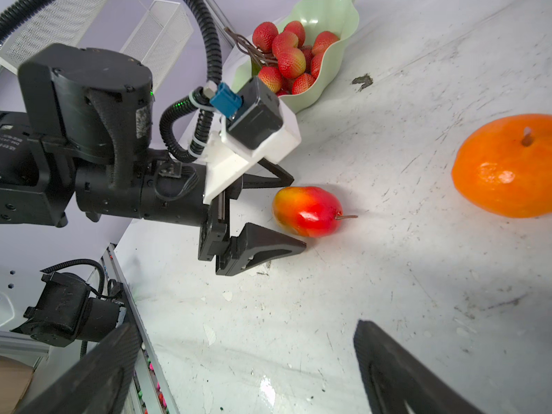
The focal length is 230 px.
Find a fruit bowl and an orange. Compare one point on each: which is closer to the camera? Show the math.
Fruit bowl: at (331, 15), depth ≈ 34.8 cm
Orange: at (516, 169), depth ≈ 13.5 cm
Compare the depths: 13.5 < 34.8
Closer to the camera: orange
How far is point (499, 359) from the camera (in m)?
0.133
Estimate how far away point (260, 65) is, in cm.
36.0
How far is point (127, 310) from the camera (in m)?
0.427
